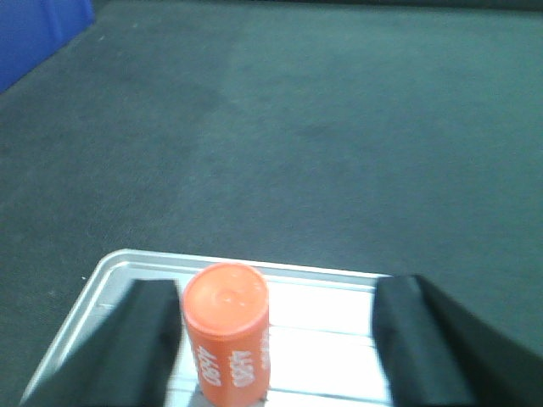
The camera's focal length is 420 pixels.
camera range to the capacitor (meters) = 0.199
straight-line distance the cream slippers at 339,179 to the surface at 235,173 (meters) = Cream slippers not found.
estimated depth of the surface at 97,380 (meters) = 0.076
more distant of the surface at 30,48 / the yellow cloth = Yellow cloth not found.
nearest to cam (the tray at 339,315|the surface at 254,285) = surface at 254,285
